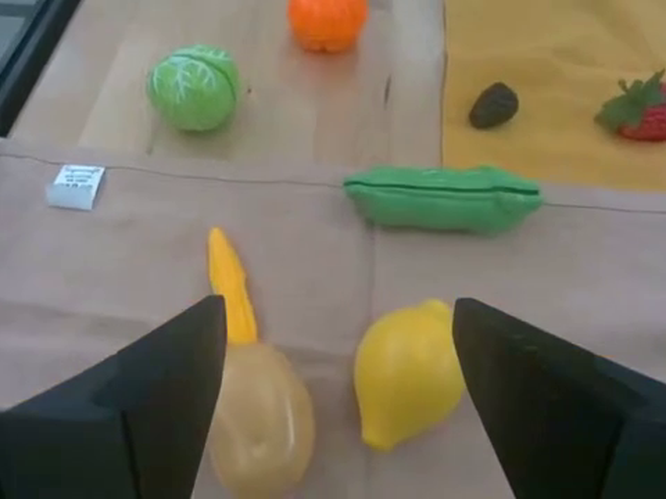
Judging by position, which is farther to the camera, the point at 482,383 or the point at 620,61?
the point at 620,61

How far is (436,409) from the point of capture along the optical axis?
16.8 cm

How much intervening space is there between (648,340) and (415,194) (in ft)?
0.414

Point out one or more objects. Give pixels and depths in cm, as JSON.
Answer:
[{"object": "lemon", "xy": [410, 374], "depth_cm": 16.8}, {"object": "small white tag", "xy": [77, 187], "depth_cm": 24.2}, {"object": "dark berry", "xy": [496, 103], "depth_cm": 26.9}, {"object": "tan potato", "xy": [261, 417], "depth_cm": 15.9}, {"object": "strawberry", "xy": [651, 111], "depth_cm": 26.2}]

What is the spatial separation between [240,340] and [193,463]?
12.0cm

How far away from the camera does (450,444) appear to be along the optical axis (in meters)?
0.191

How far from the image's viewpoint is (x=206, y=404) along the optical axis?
8.7 centimetres

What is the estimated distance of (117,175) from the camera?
0.248m

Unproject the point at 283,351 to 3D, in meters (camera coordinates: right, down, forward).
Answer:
(-0.023, 0.047, 0.206)

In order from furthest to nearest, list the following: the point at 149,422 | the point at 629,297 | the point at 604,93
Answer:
the point at 604,93 → the point at 629,297 → the point at 149,422

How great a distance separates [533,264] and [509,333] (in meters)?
0.163

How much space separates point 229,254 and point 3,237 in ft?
0.405

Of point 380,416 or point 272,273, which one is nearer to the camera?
point 380,416

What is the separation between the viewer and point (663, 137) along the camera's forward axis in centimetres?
27.2

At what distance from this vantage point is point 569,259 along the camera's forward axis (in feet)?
0.776

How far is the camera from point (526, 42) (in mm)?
315

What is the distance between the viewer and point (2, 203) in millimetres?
235

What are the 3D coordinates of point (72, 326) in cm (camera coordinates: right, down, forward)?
(-12.4, 3.7, 20.6)
